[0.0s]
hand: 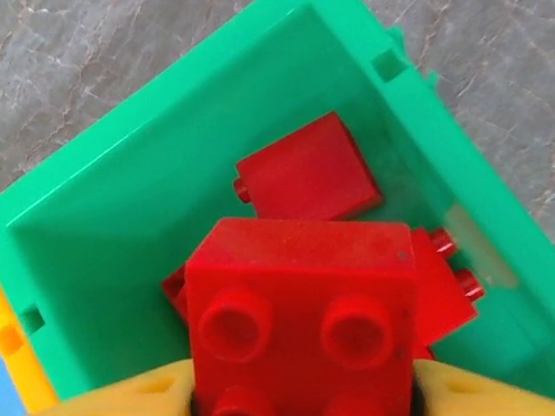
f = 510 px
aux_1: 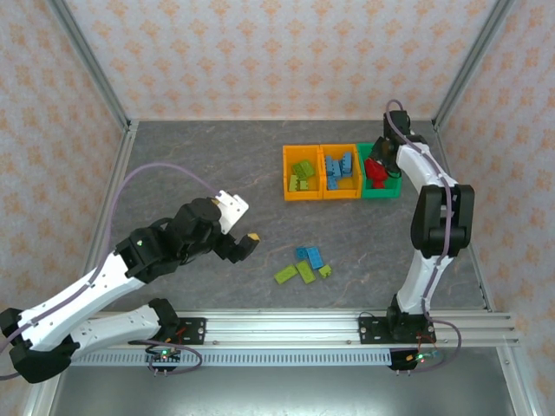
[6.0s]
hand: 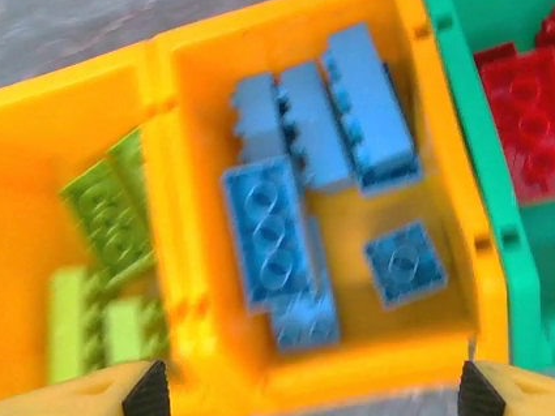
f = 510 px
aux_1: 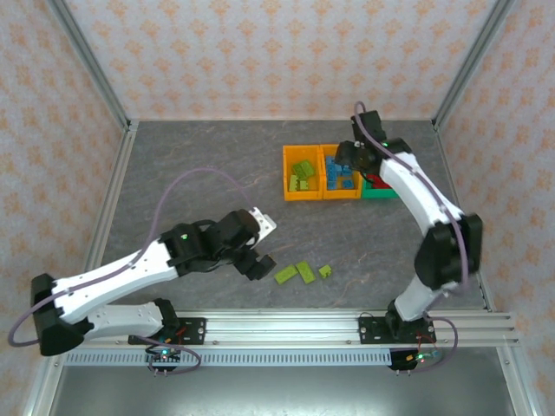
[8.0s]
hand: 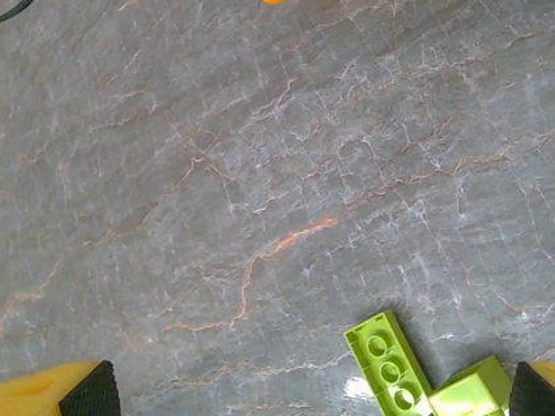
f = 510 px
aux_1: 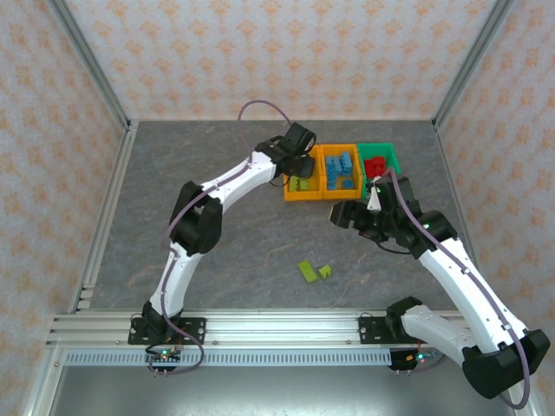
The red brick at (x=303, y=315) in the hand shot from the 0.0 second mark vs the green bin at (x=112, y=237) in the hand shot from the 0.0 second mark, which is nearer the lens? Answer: red brick
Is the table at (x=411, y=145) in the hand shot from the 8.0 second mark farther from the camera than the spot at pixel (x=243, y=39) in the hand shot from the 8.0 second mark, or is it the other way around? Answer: spot at pixel (x=243, y=39) in the hand shot from the 8.0 second mark
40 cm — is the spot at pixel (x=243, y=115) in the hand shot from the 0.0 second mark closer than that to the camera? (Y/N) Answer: Y.
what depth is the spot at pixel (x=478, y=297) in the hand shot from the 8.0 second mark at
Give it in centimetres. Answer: 26.9
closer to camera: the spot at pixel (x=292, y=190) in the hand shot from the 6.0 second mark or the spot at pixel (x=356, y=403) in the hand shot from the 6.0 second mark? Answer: spot at pixel (x=292, y=190) in the hand shot from the 6.0 second mark
